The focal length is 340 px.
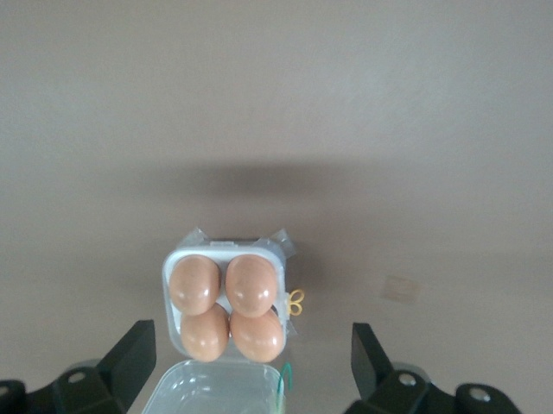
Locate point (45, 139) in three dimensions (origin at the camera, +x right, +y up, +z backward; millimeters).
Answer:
(-213, 63, -302)

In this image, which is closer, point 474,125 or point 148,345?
point 148,345

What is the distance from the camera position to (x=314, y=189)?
280 millimetres

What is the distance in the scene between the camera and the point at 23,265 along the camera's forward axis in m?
0.334

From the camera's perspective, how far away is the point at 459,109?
9.96 inches

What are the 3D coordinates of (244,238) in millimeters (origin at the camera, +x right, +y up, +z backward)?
(-30, -27, -298)

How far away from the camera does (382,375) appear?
0.368ft

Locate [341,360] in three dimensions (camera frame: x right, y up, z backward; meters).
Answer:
(0.059, -0.143, -0.310)

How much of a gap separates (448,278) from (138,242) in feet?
0.913

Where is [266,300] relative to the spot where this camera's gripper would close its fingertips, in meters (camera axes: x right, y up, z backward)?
(0.002, -0.010, -0.089)

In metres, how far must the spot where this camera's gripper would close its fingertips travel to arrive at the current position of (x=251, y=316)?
0.101

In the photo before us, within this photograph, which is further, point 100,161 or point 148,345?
point 100,161

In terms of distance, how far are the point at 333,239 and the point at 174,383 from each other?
17.8 cm

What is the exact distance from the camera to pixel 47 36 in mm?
282

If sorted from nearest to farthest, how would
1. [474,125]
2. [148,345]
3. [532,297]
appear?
[148,345], [474,125], [532,297]

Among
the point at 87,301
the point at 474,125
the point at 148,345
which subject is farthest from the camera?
the point at 87,301

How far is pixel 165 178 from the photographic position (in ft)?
0.968

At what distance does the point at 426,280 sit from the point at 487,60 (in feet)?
0.583

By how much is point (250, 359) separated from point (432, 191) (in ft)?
0.658

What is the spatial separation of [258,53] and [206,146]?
8.6 centimetres

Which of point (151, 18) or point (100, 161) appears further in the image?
point (100, 161)

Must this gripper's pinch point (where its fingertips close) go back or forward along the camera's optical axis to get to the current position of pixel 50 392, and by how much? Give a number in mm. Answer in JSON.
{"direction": "back", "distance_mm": 63}

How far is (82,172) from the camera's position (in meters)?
0.304

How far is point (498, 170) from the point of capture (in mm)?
259

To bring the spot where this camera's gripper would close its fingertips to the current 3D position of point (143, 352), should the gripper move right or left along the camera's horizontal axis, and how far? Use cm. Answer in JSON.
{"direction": "left", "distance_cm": 4.5}

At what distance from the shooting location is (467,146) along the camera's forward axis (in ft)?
0.846

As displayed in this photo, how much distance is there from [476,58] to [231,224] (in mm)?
232
